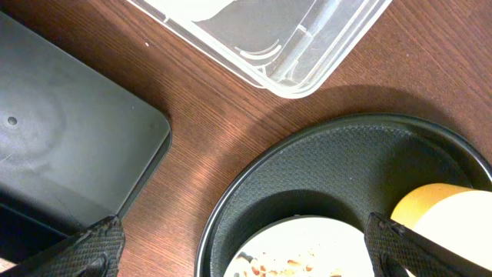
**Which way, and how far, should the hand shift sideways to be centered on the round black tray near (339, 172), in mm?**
102 millimetres to the right

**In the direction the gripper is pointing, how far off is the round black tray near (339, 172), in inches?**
roughly 6.2 inches

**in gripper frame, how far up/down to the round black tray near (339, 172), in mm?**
81 millimetres down

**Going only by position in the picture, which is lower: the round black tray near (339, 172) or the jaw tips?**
the jaw tips

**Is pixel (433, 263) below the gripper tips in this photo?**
yes

